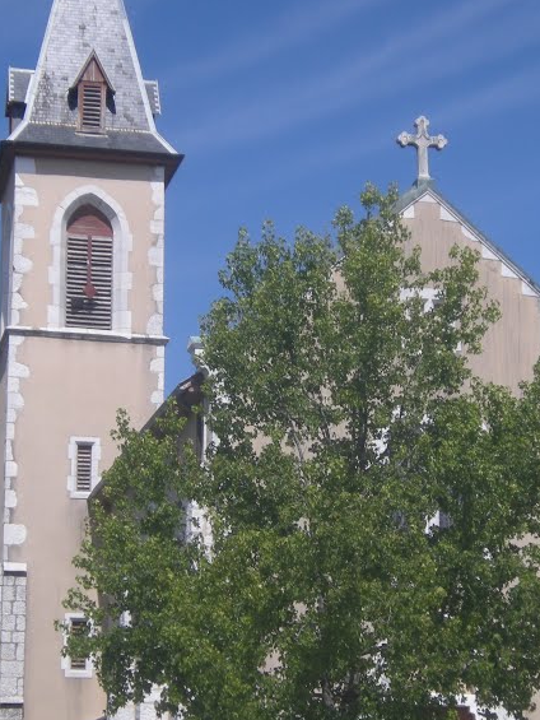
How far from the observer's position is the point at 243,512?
17.8 m

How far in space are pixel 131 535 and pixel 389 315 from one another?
391cm

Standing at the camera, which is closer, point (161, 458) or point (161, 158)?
point (161, 458)

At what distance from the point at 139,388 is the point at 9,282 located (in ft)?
12.4

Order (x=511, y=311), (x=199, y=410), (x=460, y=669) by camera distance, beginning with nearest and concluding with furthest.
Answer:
(x=460, y=669), (x=199, y=410), (x=511, y=311)

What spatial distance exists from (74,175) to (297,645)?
20229 millimetres

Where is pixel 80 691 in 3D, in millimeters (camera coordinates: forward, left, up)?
(30274, 3789, -6632)

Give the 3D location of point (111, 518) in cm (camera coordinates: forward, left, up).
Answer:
(1790, 187, -187)

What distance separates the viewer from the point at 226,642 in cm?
1584

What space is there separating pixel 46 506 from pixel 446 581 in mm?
16346

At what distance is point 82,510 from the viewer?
31660 millimetres

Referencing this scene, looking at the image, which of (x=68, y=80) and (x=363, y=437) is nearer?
(x=363, y=437)

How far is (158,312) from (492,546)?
705 inches

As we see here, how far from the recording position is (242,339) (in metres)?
18.2

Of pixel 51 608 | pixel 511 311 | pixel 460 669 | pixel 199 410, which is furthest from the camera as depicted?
pixel 51 608

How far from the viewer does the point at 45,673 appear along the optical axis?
30158 mm

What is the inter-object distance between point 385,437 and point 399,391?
732 mm

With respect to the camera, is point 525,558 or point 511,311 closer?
point 525,558

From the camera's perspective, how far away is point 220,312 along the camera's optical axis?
734 inches

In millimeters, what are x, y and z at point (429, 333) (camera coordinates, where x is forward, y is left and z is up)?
(18108, -1911, 320)

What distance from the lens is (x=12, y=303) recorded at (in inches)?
1291

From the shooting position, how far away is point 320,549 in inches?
633

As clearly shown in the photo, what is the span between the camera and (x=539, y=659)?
54.1 feet
